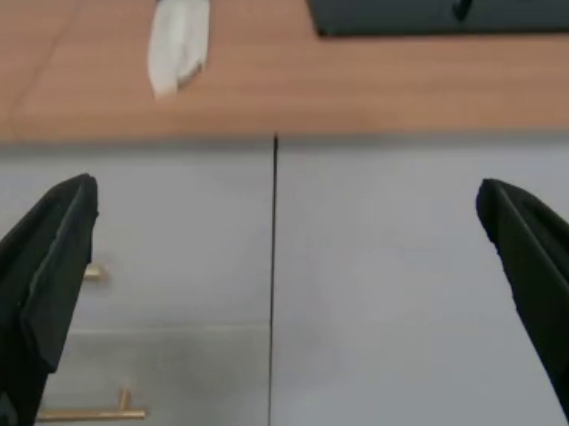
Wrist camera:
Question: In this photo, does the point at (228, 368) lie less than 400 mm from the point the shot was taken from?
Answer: No

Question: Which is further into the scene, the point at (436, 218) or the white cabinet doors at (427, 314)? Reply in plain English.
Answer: The farther one is the white cabinet doors at (427, 314).

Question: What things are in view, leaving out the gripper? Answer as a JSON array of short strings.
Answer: ["wooden countertop", "white object on the countertop", "dark object on the countertop", "white cabinet fronts", "gold-colored handles"]

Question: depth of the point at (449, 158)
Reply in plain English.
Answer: That's 378 mm.

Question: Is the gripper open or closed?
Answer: Open

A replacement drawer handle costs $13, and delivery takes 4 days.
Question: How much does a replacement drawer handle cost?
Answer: $13

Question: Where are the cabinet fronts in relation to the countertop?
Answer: The cabinet fronts are under the countertop.

